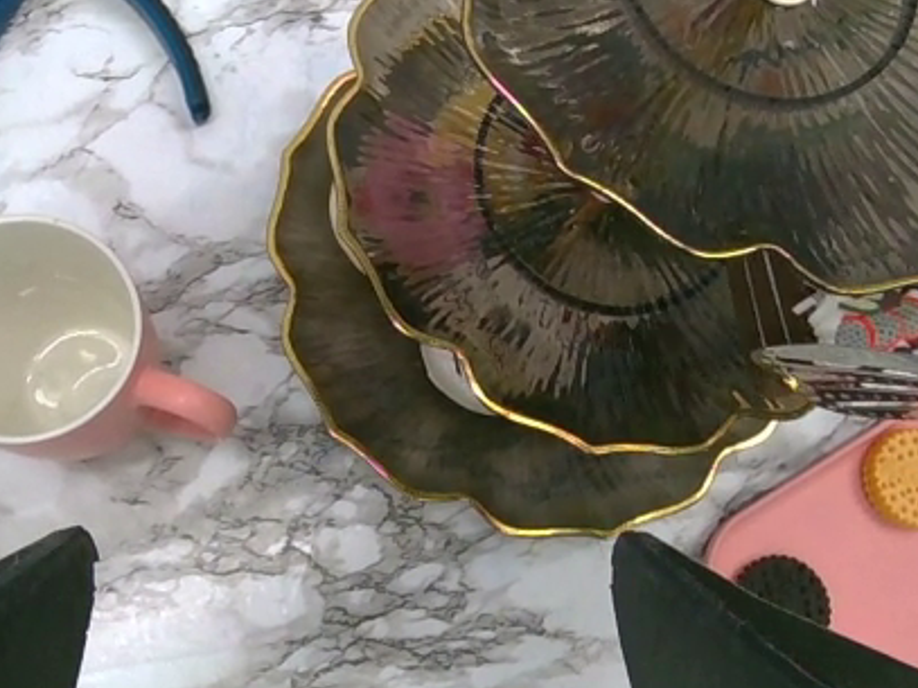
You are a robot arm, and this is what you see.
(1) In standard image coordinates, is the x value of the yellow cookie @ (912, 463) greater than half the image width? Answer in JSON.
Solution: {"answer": "yes"}
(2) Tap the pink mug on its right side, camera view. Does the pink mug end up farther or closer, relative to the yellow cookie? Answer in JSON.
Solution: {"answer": "farther"}
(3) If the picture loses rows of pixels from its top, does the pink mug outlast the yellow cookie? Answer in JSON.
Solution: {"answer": "no"}
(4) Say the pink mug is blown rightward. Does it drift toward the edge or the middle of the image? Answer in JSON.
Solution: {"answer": "the middle"}
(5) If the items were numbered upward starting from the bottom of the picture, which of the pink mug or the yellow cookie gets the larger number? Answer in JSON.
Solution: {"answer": "the pink mug"}
